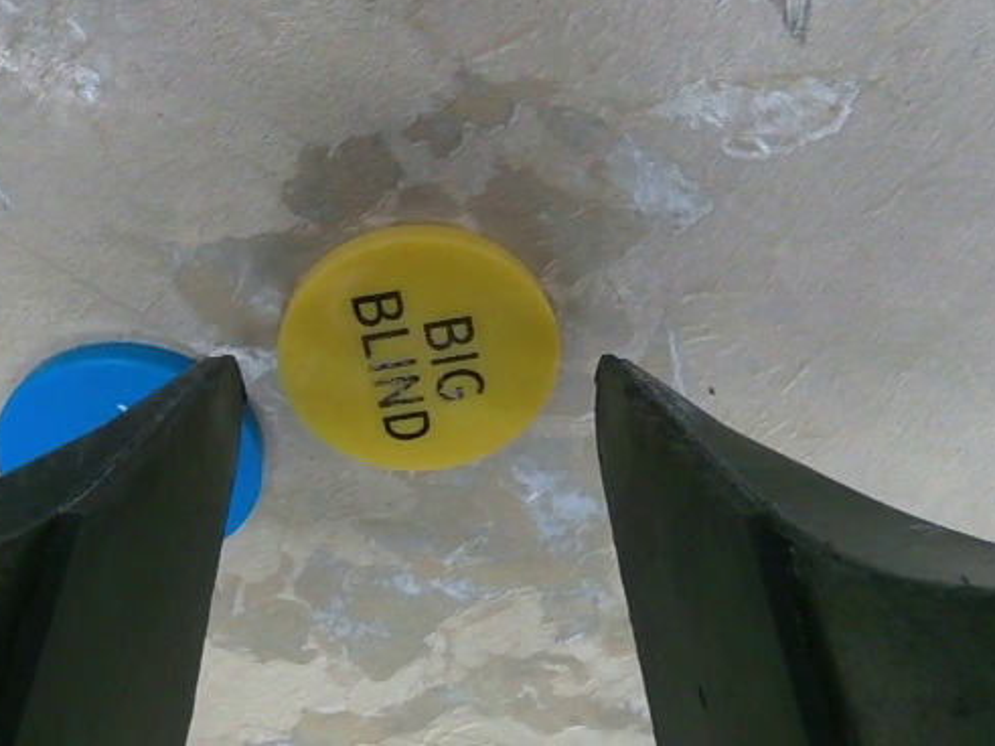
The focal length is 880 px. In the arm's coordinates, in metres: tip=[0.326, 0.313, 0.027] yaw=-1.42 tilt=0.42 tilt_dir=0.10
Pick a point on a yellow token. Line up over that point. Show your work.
Yellow token: at (416, 345)
Spot straight below the gripper: (411, 392)
Offset right in the image ≈ 0.000 m
Offset up in the image ≈ 0.009 m
Image right, in the arm's axes = (cos(yaw), sin(yaw)) = (cos(-1.42), sin(-1.42)) = (0.150, -0.989)
Image up, in the arm's axes = (-sin(yaw), cos(yaw)) = (0.989, 0.150)
Move = offset right × image right + offset up × image up = 0.000 × (0.150, -0.989) + 0.009 × (0.989, 0.150) = (0.009, 0.001) m
New position = tip + move = (0.326, 0.313) + (0.009, 0.001) = (0.335, 0.314) m
Length of the move = √(0.009² + 0.001²) = 0.009 m
Lined up before moving (within 0.02 m)? 0.009 < 0.02, so yes
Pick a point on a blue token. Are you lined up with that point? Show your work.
Blue token: at (94, 380)
Spot straight below the gripper: (411, 392)
Offset right in the image ≈ -0.057 m
Offset up in the image ≈ 0.003 m
Image right, in the arm's axes = (cos(yaw), sin(yaw)) = (cos(-1.42), sin(-1.42)) = (0.150, -0.989)
Image up, in the arm's axes = (-sin(yaw), cos(yaw)) = (0.989, 0.150)
Move = offset right × image right + offset up × image up = -0.057 × (0.150, -0.989) + 0.003 × (0.989, 0.150) = (-0.006, 0.057) m
New position = tip + move = (0.326, 0.313) + (-0.006, 0.057) = (0.320, 0.370) m
Length of the move = √((-0.006)² + 0.057²) = 0.057 m
Lined up (within 0.02 m)? 0.057 ≥ 0.02, so no
